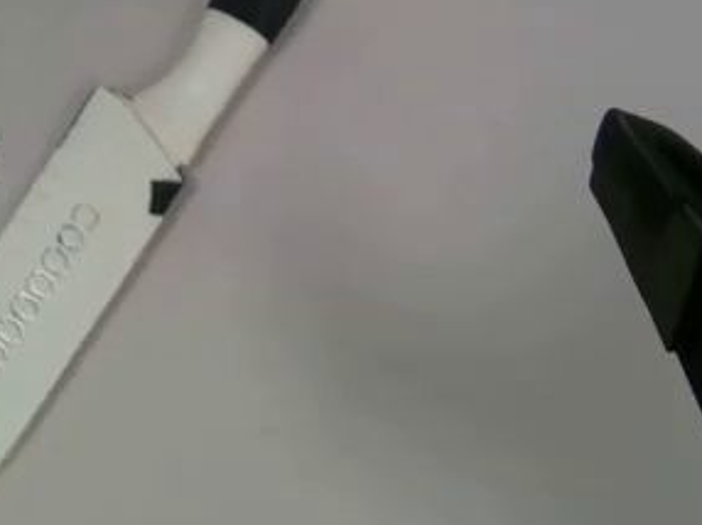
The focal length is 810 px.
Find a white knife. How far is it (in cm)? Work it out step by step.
Pixel: (79, 231)
Edge pixels: (60, 148), (163, 215)
Apparent span = √((163 - 60)² + (215 - 148)²) = 123 px
True span ≈ 3.6 cm
Depth = focal length × true span / apparent span = 810 × 3.6 / 123 = 23.7 cm
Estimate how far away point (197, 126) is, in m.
0.24
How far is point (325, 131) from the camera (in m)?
0.24
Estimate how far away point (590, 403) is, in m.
0.24
